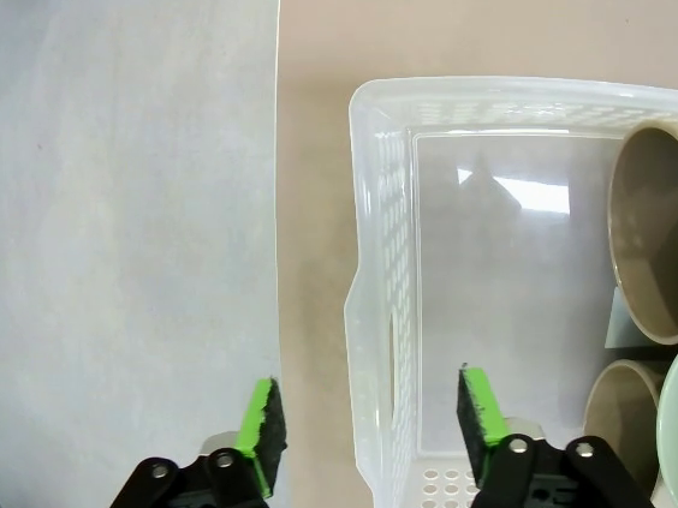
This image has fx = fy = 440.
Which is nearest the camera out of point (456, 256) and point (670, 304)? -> Point (670, 304)
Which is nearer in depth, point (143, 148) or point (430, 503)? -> Point (430, 503)
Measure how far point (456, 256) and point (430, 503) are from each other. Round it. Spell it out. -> Thirteen centimetres
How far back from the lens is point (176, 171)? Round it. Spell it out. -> One hundred twelve centimetres
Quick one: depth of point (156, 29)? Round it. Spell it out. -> One hundred three centimetres
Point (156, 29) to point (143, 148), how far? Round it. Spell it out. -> Thirty-four centimetres
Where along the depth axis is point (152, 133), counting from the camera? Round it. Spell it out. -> One hundred eleven centimetres
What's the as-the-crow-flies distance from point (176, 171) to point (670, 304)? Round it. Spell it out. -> One hundred seventeen centimetres
